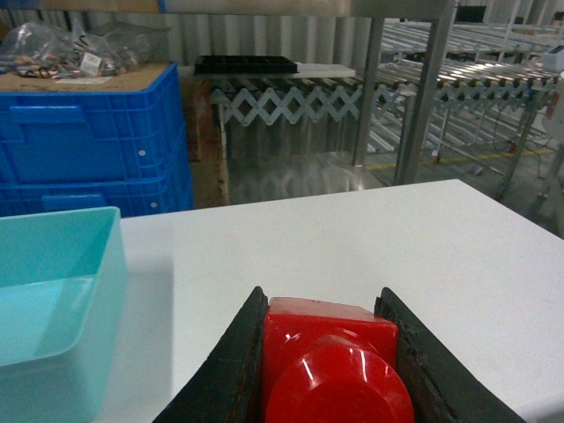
1. Give the depth of the folding lattice barrier at (291, 102) relative to the camera.
a) 1658 millimetres
b) 3361 millimetres
a
2. Work out which of the steel shelf at (425, 97) and the red block at (330, 352) is closer to the camera.
a) the red block
b) the steel shelf
a
3. How much greater is the camera distance to the spot at pixel (234, 85) than to the blue box at (106, 263)?
a) 1247 millimetres
b) 2592 millimetres
a
4. So which is further, the spot at pixel (334, 272) or the spot at pixel (213, 40)?
a) the spot at pixel (334, 272)
b) the spot at pixel (213, 40)
b
